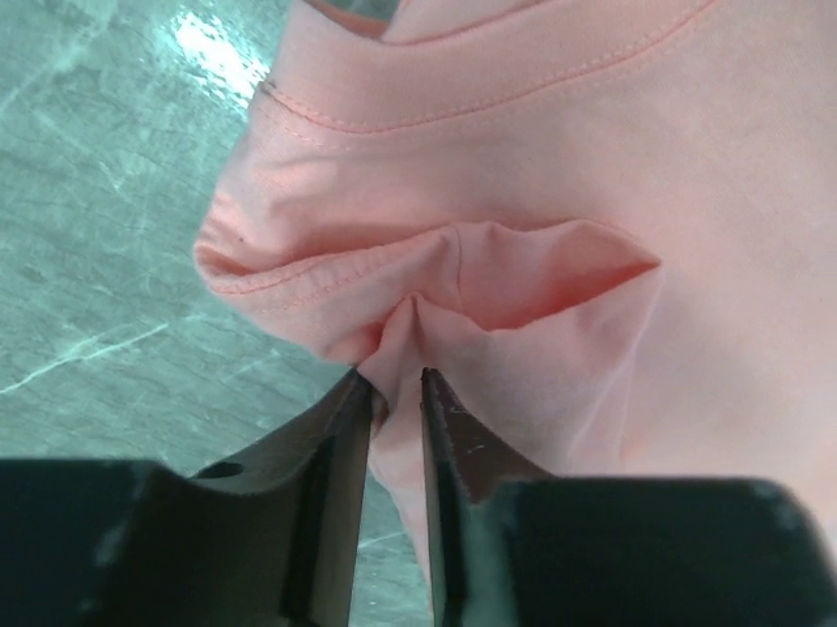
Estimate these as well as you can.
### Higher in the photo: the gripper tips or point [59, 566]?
the gripper tips

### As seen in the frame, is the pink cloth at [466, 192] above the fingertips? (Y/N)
Y

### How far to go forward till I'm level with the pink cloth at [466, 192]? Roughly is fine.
about 3 centimetres

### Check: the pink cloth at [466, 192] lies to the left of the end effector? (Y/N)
N

